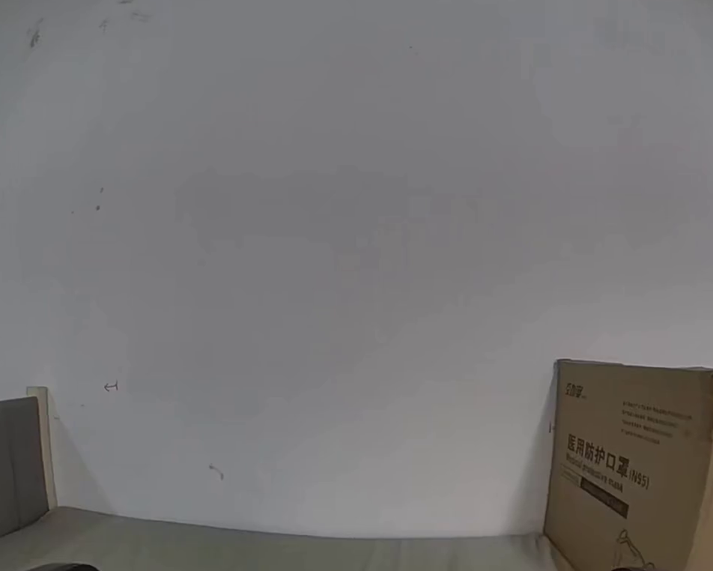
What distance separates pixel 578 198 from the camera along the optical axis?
1111 mm

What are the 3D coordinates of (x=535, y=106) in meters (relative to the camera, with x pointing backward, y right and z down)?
(-1.157, 0.529, -0.559)

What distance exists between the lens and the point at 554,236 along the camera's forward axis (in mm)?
1098

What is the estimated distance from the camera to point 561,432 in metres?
0.982

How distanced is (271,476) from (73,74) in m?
1.581

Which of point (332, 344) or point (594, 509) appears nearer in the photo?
point (594, 509)

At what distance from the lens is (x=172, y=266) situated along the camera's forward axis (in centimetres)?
112.1

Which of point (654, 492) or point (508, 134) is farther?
point (508, 134)

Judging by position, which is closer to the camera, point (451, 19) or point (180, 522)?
point (180, 522)

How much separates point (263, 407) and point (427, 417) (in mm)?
428

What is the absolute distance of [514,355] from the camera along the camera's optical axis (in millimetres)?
1055

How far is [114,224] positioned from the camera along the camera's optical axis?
45.32 inches

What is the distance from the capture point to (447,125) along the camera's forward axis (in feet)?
3.788

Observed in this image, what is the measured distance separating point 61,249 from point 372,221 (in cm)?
97.1

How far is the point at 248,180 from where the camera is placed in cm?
115.0

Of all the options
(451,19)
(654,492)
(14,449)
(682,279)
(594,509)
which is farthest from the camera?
(451,19)

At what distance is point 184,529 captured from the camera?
960 millimetres

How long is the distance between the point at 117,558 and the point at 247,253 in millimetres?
840

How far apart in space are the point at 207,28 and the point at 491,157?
1020 millimetres

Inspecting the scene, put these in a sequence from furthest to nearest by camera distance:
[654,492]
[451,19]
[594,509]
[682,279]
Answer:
[451,19]
[682,279]
[594,509]
[654,492]

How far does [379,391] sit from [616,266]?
767 millimetres

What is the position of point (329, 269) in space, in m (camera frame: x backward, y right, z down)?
(-1.103, -0.070, -0.043)

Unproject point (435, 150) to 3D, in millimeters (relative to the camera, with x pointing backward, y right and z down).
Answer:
(-1144, 215, -378)
